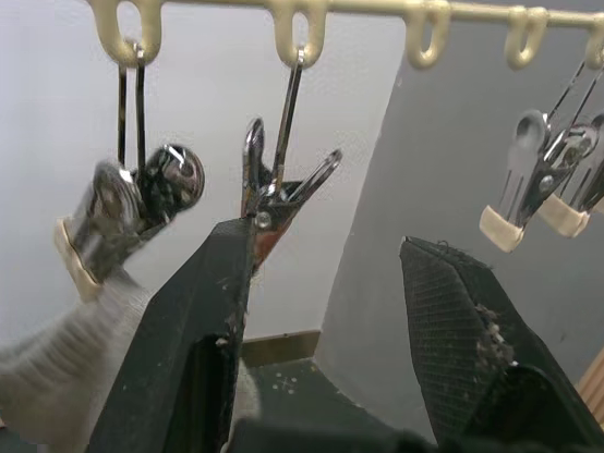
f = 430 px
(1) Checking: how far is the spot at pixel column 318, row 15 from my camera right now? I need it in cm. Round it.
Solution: 13 centimetres
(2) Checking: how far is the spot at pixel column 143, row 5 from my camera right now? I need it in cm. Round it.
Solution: 12 centimetres
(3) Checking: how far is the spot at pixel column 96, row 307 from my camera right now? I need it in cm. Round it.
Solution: 15 centimetres
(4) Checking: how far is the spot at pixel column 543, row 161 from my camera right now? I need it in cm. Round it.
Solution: 20 centimetres
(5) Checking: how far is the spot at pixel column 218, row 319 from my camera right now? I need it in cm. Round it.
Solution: 7 centimetres
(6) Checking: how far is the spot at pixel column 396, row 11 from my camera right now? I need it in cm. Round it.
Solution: 14 centimetres
